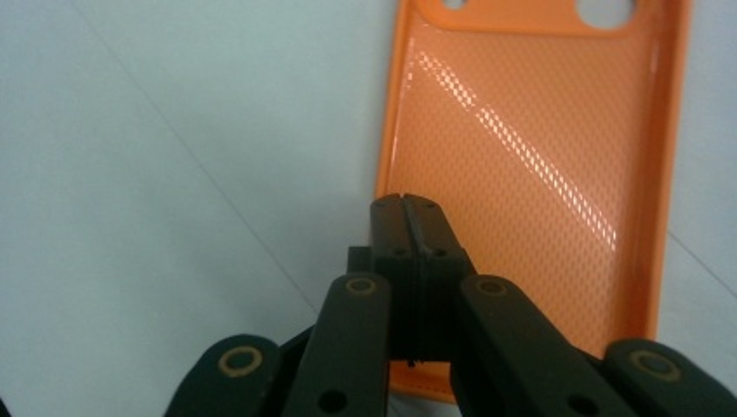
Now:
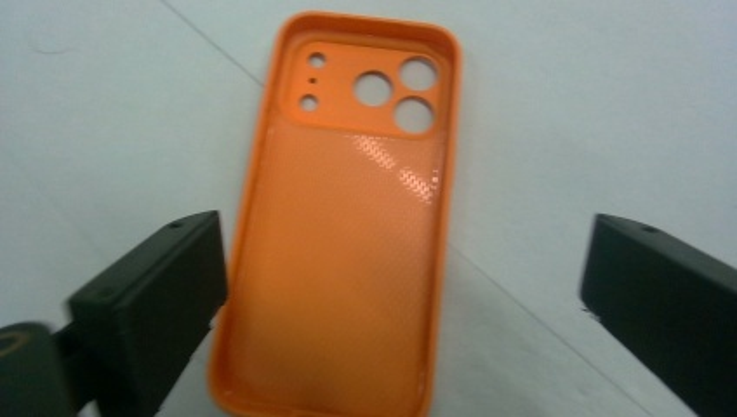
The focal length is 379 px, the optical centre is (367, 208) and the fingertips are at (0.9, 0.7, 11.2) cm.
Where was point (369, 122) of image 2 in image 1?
[543, 19]
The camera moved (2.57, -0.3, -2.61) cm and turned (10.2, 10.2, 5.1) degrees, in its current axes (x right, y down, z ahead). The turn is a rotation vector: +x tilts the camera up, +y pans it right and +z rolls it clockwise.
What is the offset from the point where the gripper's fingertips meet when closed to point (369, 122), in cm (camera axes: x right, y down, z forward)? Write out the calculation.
Same point in image 1: (543, 19)
Lens distortion: small
Without the rotation = (543, 19) rotated by (-10.2, -10.2, -5.1) degrees = (445, 95)
Parallax in x = 445 - 369 = 76 px
Pixels from centre = 445 - 367 = 78 px
Depth = (focal length * move right - pixels from centre * move ahead) / parallax = (379 * 2.57 - 78 * (-2.61)) / 76 = (974.03 - (-203.58)) / 76 = 1177.61 / 76 = 15.5 cm
Right of the camera = (x - centre x) * depth / focal length = (369 - 367) * 15.5 / 379 = 0.1 cm
Down from the camera = (y - centre y) * depth / focal length = (122 - 208) * 15.5 / 379 = -3.5 cm
From the fingertips = (right, down, depth) - fingertips = (0.1, -3.5, 15.5) - (0.9, 0.7, 11.2) = (-0.8, -4.2, 4.3) cm
Would the fingertips close on that exact spot? no
